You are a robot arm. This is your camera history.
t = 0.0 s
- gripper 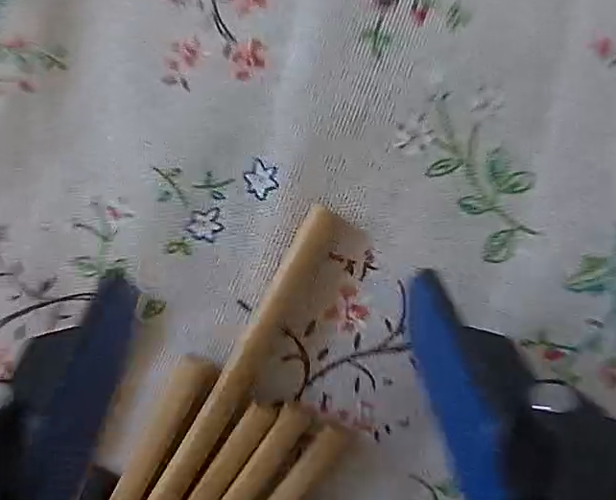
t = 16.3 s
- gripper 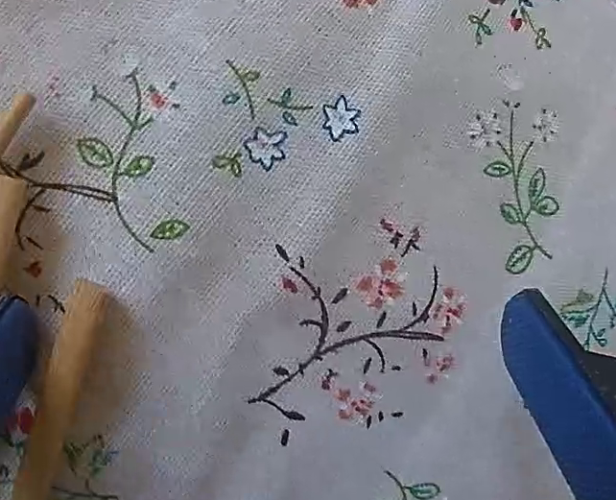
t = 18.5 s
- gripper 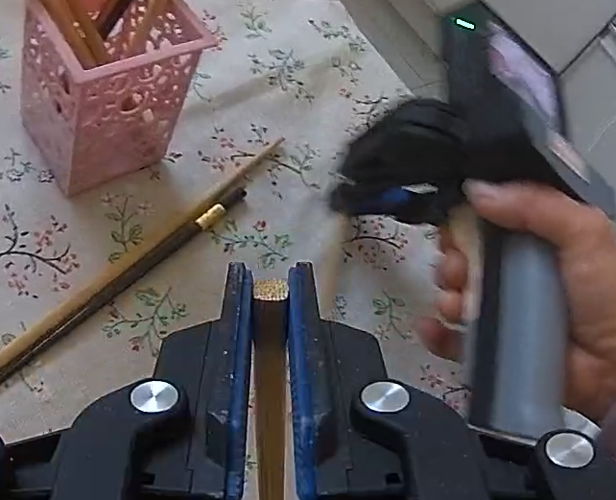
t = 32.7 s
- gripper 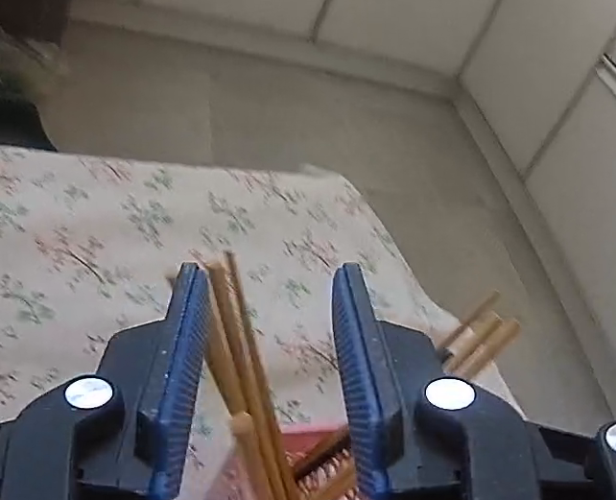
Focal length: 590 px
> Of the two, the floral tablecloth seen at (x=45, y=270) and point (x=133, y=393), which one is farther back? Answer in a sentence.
The floral tablecloth seen at (x=45, y=270) is more distant.
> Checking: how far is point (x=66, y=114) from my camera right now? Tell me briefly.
Approximately 958 mm.
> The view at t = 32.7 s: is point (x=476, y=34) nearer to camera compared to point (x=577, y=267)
No
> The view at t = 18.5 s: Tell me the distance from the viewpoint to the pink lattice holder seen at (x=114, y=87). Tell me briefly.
Approximately 251 mm.
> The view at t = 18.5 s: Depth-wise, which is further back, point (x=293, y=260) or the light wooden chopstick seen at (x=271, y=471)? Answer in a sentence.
Point (x=293, y=260) is deeper.
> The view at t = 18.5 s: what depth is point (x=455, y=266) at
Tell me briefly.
Maybe 257 mm.
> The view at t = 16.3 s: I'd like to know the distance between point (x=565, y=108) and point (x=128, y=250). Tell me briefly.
Roughly 121 mm.
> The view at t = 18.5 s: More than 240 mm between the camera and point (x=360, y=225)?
Yes
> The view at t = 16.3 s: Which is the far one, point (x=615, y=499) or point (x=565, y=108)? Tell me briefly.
Point (x=565, y=108).
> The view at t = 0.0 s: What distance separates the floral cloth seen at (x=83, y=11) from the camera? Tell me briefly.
About 149 mm.
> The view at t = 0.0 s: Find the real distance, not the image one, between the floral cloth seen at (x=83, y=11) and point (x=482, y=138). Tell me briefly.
approx 115 mm
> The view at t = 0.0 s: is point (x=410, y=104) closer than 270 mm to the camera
Yes
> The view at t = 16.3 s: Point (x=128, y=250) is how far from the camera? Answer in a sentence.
The camera is 115 mm from point (x=128, y=250).
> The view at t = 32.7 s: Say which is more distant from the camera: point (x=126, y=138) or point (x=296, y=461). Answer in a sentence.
That's point (x=126, y=138).
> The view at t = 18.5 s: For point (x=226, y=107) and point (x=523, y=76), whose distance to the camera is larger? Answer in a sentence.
Point (x=226, y=107) sits farther back.
